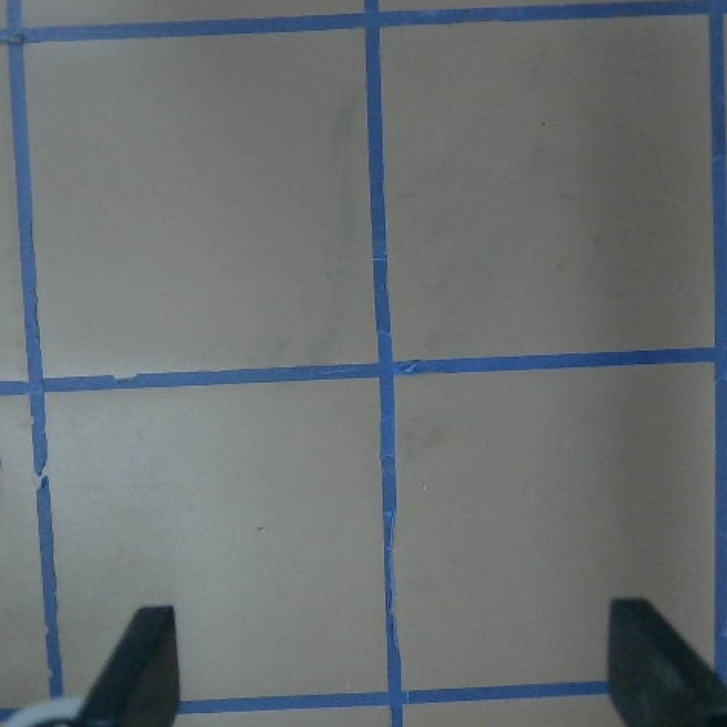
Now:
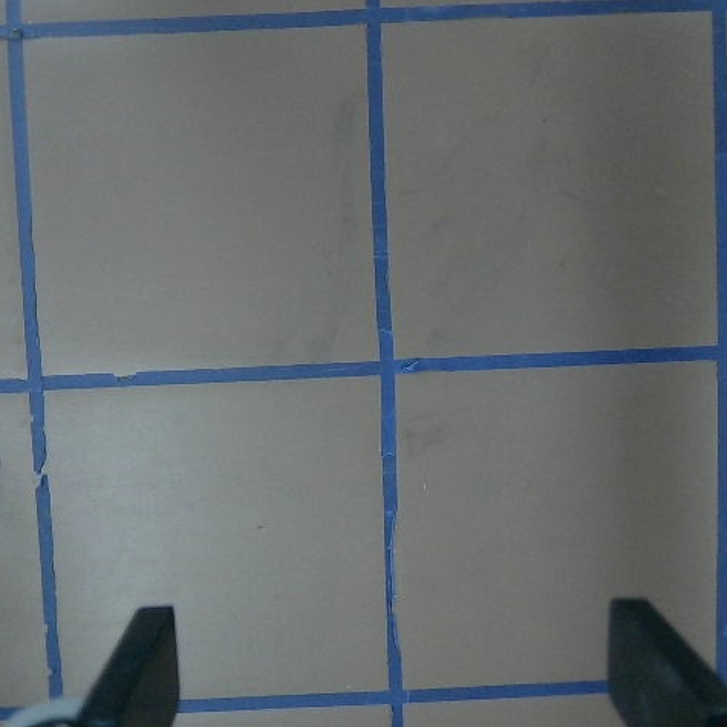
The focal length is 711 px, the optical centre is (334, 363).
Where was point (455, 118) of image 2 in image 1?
[453, 121]
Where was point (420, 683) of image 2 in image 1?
[419, 684]
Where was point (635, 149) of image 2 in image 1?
[633, 151]
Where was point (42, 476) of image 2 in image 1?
[42, 478]
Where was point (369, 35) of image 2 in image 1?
[368, 39]
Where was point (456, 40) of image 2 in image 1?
[455, 44]
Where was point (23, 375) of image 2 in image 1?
[24, 378]
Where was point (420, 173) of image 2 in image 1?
[418, 176]
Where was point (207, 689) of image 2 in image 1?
[207, 690]
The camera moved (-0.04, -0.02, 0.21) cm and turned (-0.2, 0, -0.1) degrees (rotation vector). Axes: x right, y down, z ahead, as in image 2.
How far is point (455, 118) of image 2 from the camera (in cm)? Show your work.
In image 1: (453, 121)
Lens distortion: small
Without the rotation = (453, 121) rotated by (0.2, 0, 0.1) degrees = (454, 118)
Disparity in x = 454 − 455 = -1 px, too small to triangulate
Estimated depth ≈ 48.1 cm
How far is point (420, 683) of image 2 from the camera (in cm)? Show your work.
In image 1: (419, 684)
Lens distortion: small
Without the rotation = (419, 684) rotated by (0.2, 0, 0.1) degrees = (418, 681)
Disparity in x = 418 − 420 = -2 px, too small to triangulate
Estimated depth ≈ 51.0 cm
